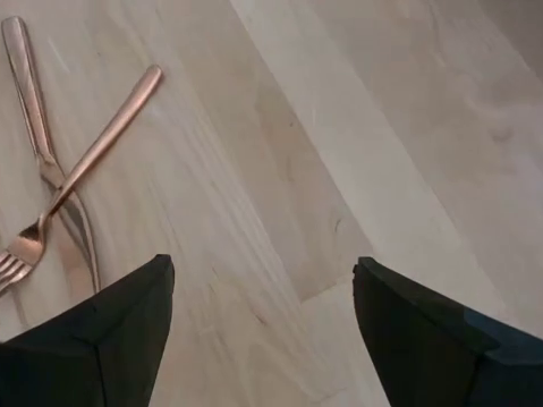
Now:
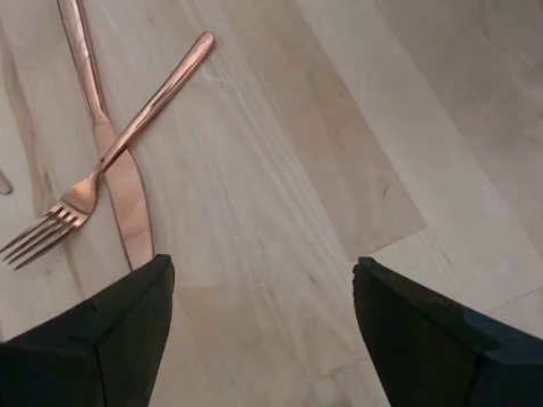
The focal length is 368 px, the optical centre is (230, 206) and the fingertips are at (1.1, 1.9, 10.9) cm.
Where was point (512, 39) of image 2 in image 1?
[464, 56]
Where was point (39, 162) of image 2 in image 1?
out of view
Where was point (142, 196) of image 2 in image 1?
[90, 239]
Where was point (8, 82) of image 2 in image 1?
out of view
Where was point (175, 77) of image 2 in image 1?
[122, 113]
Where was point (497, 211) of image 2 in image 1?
[451, 242]
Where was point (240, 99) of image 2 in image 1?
[189, 133]
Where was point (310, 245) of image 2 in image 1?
[259, 284]
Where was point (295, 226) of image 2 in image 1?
[245, 264]
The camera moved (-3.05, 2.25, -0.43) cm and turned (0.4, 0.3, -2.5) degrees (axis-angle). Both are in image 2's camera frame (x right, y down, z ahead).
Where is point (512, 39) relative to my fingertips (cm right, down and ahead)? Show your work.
Same point in image 1: (464, 56)
Lens distortion: small
Corrected for the turn = (464, 56) rotated by (-0.4, -0.3, 2.5) degrees = (467, 70)
Shift in x = 467 - 512 = -45 px
Pixels from centre = 467 - 230 = 237 px
Depth = (focal length × move right - pixels from centre × move ahead) / shift = (368 × (-3.05) - 237 × (-0.43)) / (-45) = (-1122.4 - (-101.91)) / (-45) = -1020.49 / (-45) = 22.7 cm
Right of the camera ≈ 17.6 cm
Down from the camera ≈ -10.5 cm
Offset = (right, down, depth) - fingertips = (17.6, -10.5, 22.7) - (1.1, 1.9, 10.9) = (16.5, -12.4, 11.8) cm
Would the fingertips close on that exact spot? no
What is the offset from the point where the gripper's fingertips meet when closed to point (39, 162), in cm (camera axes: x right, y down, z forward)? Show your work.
Same point in image 1: out of view, so can't triangulate
Estimated depth ≈ 22.1 cm
Right of the camera = (x - centre x) × depth / focal length = (39 - 230) × 22.1 / 368 = -11.5 cm
Down from the camera = (y - centre y) × depth / focal length = (162 - 206) × 22.1 / 368 = -2.6 cm
Offset = (right, down, depth) - fingertips = (-11.5, -2.6, 22.1) - (1.1, 1.9, 10.9) = (-12.6, -4.5, 11.2) cm
Would the fingertips close on that exact spot? no
